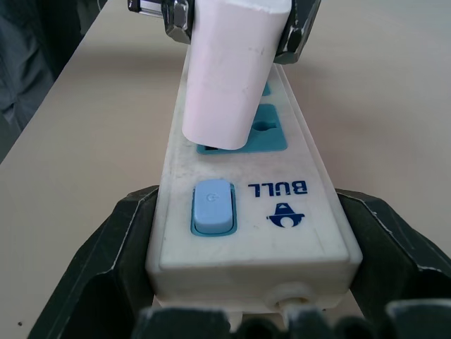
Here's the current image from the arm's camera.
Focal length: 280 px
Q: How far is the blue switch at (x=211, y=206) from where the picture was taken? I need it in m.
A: 0.077 meters
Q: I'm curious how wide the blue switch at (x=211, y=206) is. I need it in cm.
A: 1.2 centimeters
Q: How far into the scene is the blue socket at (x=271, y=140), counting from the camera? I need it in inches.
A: 4.0 inches
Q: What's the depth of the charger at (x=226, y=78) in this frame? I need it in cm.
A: 7.6 centimeters
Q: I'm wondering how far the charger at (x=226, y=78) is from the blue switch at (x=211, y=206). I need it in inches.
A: 1.4 inches
